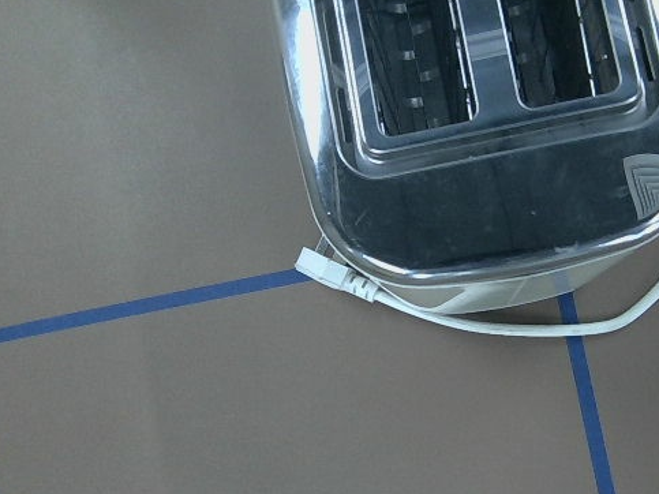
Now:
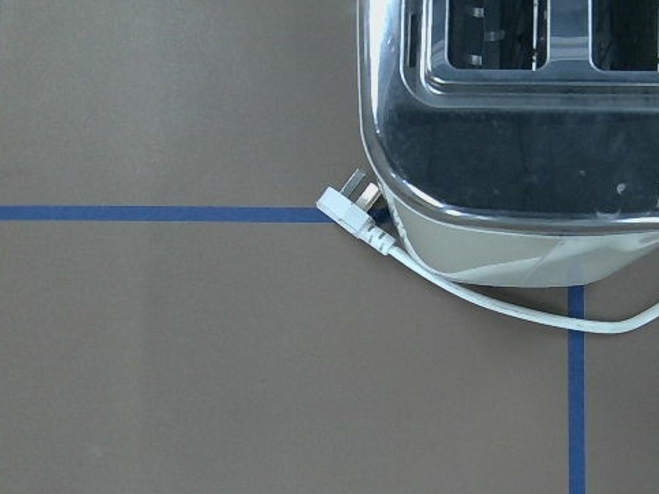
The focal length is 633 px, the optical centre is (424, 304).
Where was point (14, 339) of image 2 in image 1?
[34, 455]
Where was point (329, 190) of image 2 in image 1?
[304, 250]
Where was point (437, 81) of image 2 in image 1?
[375, 152]
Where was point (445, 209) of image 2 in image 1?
[408, 274]
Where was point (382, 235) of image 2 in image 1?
[365, 283]
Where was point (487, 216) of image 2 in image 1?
[451, 272]
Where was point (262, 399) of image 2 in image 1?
[283, 464]
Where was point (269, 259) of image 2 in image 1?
[261, 328]
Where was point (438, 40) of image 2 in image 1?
[368, 111]
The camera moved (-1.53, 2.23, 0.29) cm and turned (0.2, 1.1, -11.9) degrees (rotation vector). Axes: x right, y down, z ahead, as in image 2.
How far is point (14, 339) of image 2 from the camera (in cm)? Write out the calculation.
Match in image 1: (34, 455)
Lens distortion: small
Without the rotation = (34, 455) rotated by (-0.2, -1.1, 11.9) degrees = (-7, 373)
Parallax in y = 373 - 339 = 34 px
Pixels from centre = 373 - 304 = 69 px
Depth = (focal length * move down - pixels from centre * move ahead) / parallax = (633 * 2.23 - 69 * 0.29) / 34 = (1411.59 - 20.01) / 34 = 1391.58 / 34 = 40.9 cm
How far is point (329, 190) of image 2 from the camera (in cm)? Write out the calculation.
Match in image 1: (304, 250)
Lens distortion: small
Without the rotation = (304, 250) rotated by (-0.2, -1.1, 11.9) degrees = (305, 227)
Parallax in y = 227 - 190 = 37 px
Pixels from centre = 227 - 304 = -77 px
Depth = (focal length * move down - pixels from centre * move ahead) / parallax = (633 * 2.23 - (-77) * 0.29) / 37 = (1411.59 - (-22.33)) / 37 = 1433.92 / 37 = 38.8 cm
